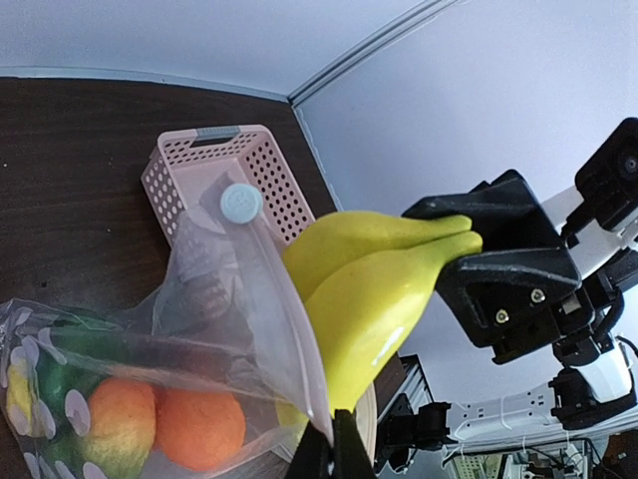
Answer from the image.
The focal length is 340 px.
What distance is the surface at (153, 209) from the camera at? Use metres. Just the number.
0.395
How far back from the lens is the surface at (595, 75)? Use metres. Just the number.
0.446
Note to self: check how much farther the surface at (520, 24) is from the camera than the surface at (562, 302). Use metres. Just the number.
0.353
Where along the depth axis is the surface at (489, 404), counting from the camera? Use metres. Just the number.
0.468
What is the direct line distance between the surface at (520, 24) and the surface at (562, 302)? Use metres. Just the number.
0.655
